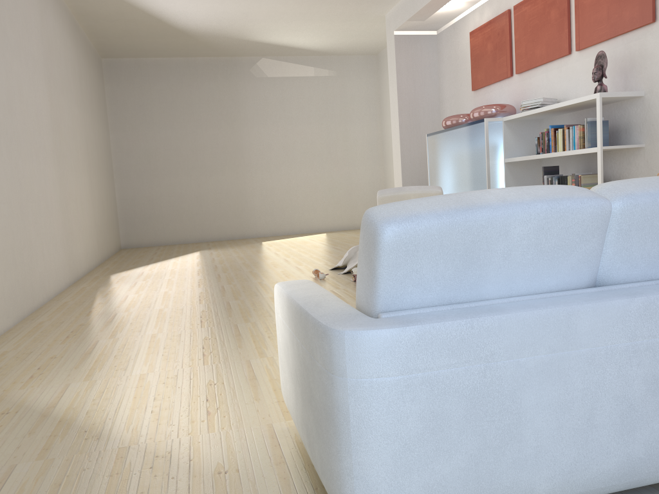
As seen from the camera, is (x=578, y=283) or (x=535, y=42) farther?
(x=535, y=42)

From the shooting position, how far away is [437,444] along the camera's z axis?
1.31 metres

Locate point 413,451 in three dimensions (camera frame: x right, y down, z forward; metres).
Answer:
(0.19, 0.47, 1.30)

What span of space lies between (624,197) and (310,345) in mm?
899

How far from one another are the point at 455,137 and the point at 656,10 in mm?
2680

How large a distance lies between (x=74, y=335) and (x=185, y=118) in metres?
7.87

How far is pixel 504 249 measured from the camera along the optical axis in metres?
1.41

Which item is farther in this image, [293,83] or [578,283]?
[293,83]

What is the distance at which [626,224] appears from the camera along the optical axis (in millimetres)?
1488

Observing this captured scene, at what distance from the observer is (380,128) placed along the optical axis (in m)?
12.0

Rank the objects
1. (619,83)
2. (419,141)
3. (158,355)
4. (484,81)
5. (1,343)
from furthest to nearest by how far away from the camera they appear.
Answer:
1. (419,141)
2. (484,81)
3. (619,83)
4. (1,343)
5. (158,355)

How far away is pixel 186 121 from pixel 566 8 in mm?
7365

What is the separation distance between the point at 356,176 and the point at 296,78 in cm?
233

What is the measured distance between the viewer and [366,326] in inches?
50.6

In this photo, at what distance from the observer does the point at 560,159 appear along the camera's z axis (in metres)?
6.24

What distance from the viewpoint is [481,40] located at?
7.58 m

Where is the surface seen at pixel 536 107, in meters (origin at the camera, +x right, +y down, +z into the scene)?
(2.19, -1.48, 6.04)

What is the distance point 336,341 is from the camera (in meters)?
1.29

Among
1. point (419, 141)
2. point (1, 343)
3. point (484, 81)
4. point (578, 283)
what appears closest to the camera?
point (578, 283)

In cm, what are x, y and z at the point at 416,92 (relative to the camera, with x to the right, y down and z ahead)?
(136, -242, 896)

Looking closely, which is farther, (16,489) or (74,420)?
(74,420)

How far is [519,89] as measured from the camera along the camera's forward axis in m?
6.89

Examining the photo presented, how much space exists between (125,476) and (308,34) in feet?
30.3
